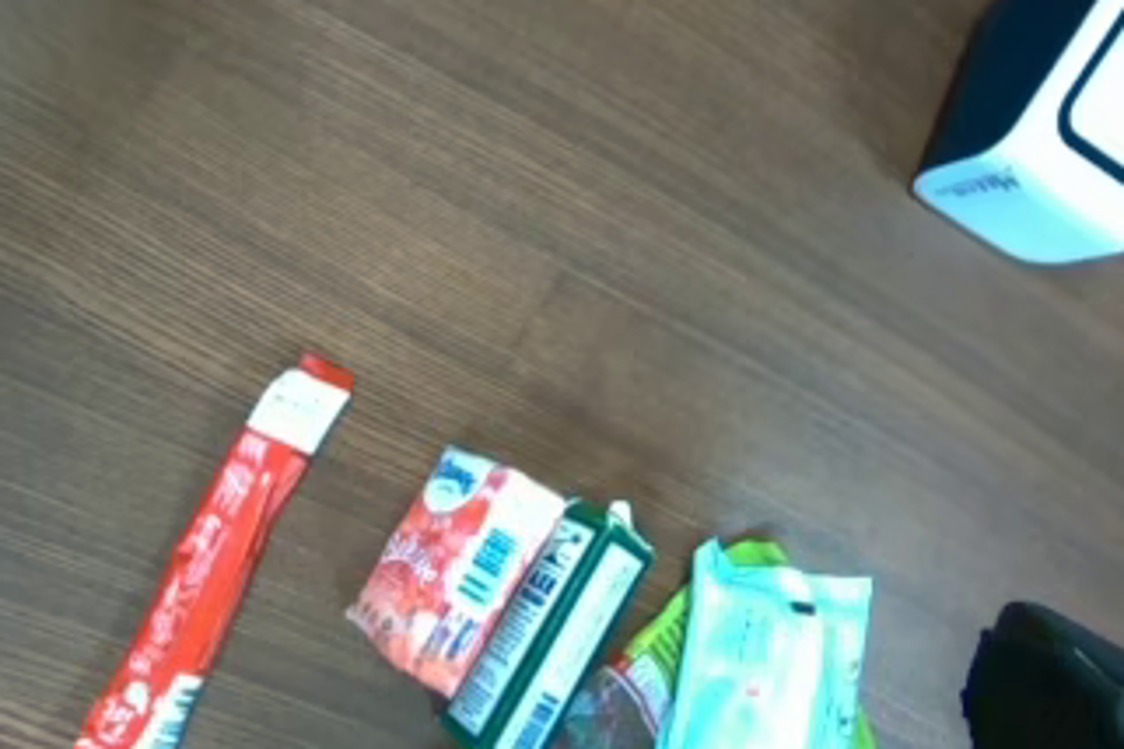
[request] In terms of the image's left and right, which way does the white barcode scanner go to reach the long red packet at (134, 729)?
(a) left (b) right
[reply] a
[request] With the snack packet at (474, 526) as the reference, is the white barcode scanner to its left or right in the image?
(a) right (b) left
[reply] a
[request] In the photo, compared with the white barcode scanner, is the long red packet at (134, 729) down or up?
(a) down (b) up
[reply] a
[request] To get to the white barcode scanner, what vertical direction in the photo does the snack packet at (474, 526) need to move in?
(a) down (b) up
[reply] b
